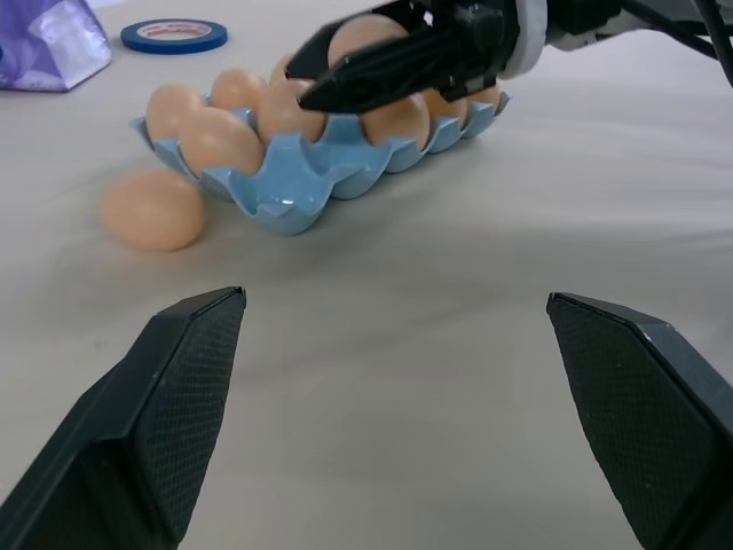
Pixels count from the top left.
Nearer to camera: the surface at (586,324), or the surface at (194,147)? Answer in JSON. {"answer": "surface at (586,324)"}
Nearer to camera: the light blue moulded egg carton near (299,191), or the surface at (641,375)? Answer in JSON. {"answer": "surface at (641,375)"}
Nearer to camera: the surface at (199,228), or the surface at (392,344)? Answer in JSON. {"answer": "surface at (392,344)"}
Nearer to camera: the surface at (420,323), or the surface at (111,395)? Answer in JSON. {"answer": "surface at (111,395)"}
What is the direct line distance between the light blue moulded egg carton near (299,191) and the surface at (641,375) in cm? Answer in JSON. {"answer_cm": 19.5}
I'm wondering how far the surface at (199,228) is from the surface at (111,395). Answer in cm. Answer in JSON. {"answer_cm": 16.9}
